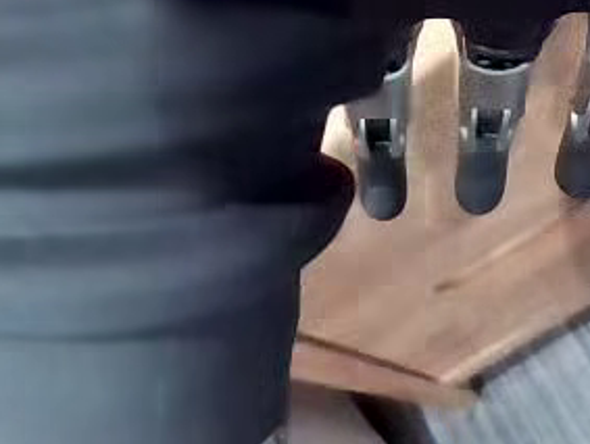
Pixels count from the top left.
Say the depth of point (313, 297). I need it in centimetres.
around 36.2cm
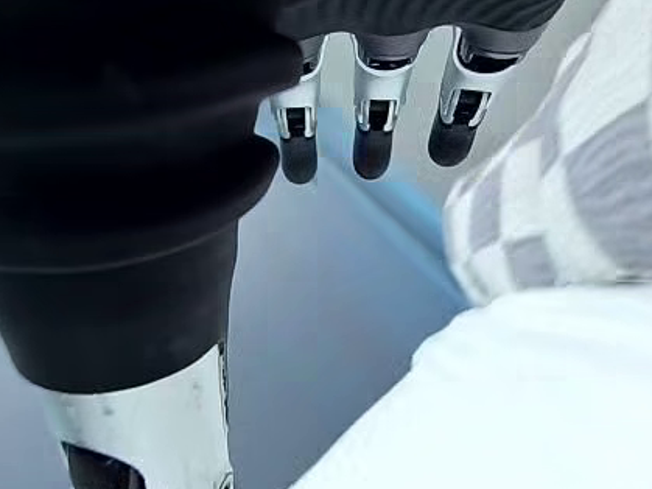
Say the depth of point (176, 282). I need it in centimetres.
around 6.2cm
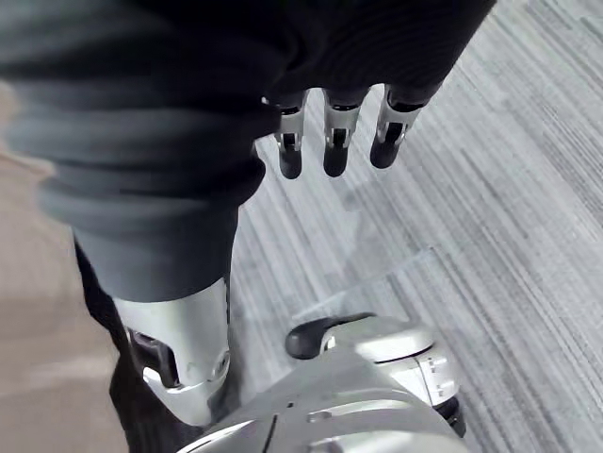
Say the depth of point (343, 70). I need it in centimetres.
around 6.4cm
